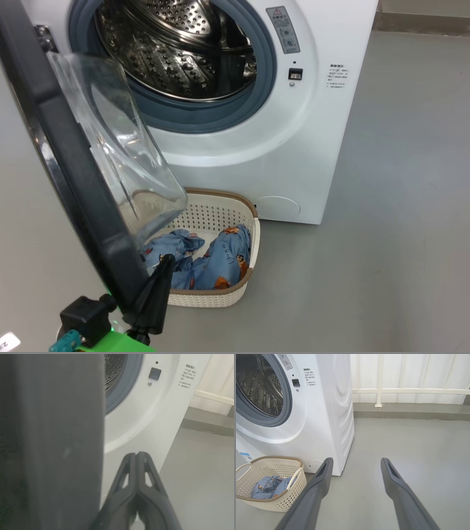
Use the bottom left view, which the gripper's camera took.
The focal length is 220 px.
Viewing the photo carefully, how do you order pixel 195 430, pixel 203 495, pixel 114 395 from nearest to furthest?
1. pixel 114 395
2. pixel 203 495
3. pixel 195 430

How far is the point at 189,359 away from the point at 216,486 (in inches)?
28.06

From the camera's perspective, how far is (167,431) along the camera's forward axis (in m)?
0.487

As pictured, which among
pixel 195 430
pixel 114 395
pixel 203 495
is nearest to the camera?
pixel 114 395

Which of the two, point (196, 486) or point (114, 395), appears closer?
point (114, 395)

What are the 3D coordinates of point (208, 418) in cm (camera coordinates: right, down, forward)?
(63.6, -15.9, 146.8)

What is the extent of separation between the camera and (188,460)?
3.483ft

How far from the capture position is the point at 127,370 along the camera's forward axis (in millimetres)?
415

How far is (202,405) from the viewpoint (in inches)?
62.89

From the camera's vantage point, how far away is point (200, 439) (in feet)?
4.266

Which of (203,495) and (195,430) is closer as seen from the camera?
(203,495)

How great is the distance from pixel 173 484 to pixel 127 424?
498mm

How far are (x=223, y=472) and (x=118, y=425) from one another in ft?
2.594

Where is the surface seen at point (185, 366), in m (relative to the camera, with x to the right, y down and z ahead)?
(0.133, -0.146, 0.406)

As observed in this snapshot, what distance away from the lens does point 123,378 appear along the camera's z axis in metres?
0.425

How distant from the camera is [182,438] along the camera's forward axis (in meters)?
1.242

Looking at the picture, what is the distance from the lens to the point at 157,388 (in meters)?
0.438

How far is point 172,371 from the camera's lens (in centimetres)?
41.8

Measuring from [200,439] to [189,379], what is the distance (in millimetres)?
963

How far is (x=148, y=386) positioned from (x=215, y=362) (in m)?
1.087

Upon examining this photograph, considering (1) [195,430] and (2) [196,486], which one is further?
(1) [195,430]

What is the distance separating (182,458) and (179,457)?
1.7 centimetres

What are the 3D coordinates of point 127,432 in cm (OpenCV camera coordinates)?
(2.4, -2.1, 48.6)
